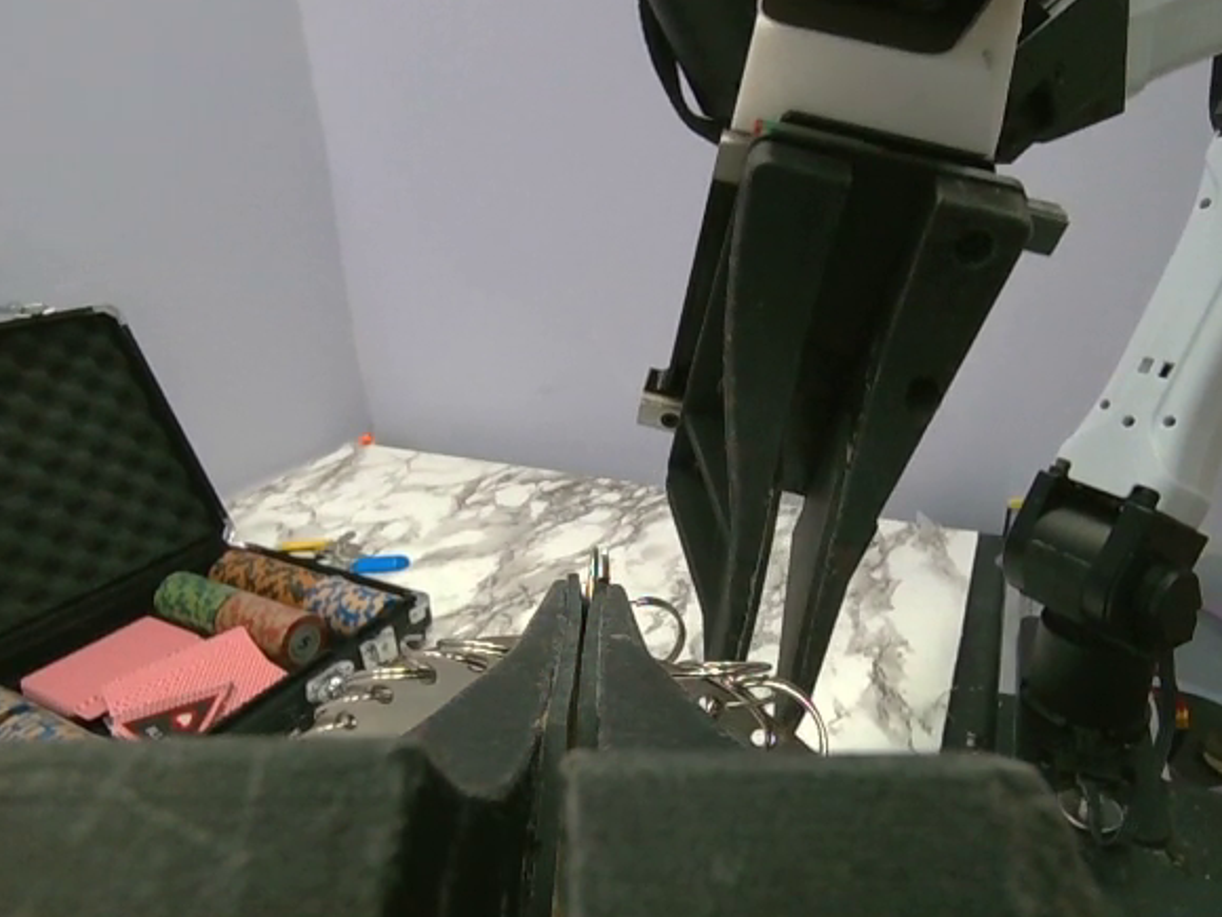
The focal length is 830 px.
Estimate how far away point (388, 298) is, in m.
0.954
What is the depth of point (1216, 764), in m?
0.454
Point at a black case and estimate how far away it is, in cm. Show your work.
Position in the image: (83, 500)
Opposite edges: (86, 308), (86, 644)
Size in pixels = 644 - 308 = 336 px
Actual size ≈ 25.4 cm
Distance = focal length * actual size / size in pixels = 830 * 25.4 / 336 = 62.7 cm
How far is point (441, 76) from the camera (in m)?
0.820
